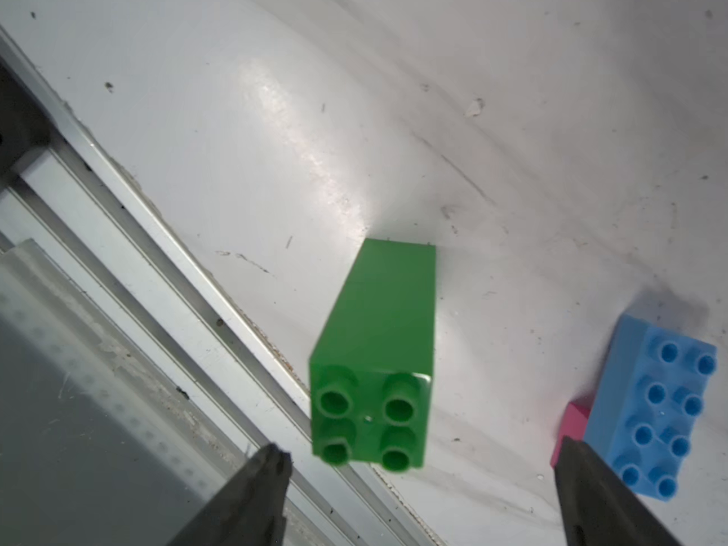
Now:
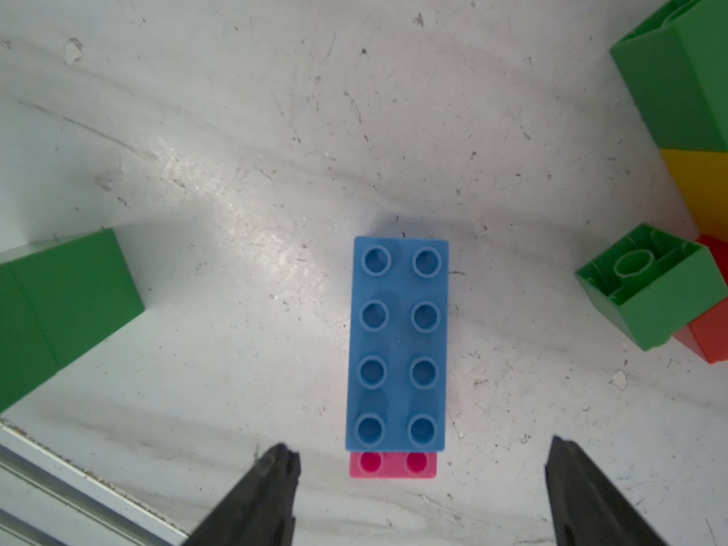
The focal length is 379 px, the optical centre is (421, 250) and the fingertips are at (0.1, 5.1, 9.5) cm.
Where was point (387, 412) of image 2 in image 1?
[642, 466]
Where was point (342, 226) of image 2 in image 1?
[616, 298]
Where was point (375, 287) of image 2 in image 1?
[661, 372]
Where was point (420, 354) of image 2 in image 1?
[679, 432]
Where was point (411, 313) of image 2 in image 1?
[682, 400]
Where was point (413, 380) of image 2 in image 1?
[671, 450]
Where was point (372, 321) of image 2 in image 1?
[653, 398]
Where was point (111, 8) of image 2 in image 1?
[522, 85]
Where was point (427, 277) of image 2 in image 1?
[702, 376]
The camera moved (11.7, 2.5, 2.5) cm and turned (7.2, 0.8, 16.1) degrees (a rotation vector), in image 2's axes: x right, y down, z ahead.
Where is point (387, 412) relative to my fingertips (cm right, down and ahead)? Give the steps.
Match in image 1: (642, 466)
Lens distortion: small
Corrected for the turn = (642, 466) rotated by (-7.2, -0.8, -16.1) degrees = (712, 455)
Disparity in x = 712 − 387 = 325 px
Pixels from centre = 712 − 421 = 291 px
Depth = (focal length × move right − pixels from centre × move ahead) / disparity = (379 × 11.7 − 291 × 2.5) / 325 = (4434.3 − 727.5) / 325 = 3706.8 / 325 = 11.4 cm
Right of the camera ≈ -1.0 cm
Down from the camera ≈ 4.6 cm
From the fingertips = (right, down, depth) − fingertips = (-1.0, 4.6, 11.4) − (0.1, 5.1, 9.5) = (-1.1, -0.5, 1.9) cm
If I closed now, would that point be between the fingertips? no
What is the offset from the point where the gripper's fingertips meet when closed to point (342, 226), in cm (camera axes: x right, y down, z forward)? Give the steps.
Match in image 1: (616, 298)
Lens distortion: small
Corrected for the turn = (616, 298) rotated by (-7.2, -0.8, -16.1) degrees = (625, 290)
Disparity in x = 625 − 342 = 283 px
Pixels from centre = 625 − 421 = 204 px
Depth = (focal length × move right − pixels from centre × move ahead) / disparity = (379 × 11.7 − 204 × 2.5) / 283 = (4434.3 − 510) / 283 = 3924.3 / 283 = 13.9 cm
Right of the camera = (x − centre x) × depth / focal length = (342 − 421) × 13.9 / 379 = -2.9 cm
Down from the camera = (y − centre y) × depth / focal length = (226 − 250) × 13.9 / 379 = -0.9 cm
From the fingertips = (right, down, depth) − fingertips = (-2.9, -0.9, 13.9) − (0.1, 5.1, 9.5) = (-3.0, -6.0, 4.4) cm
If I closed now, would that point be between the fingertips? no
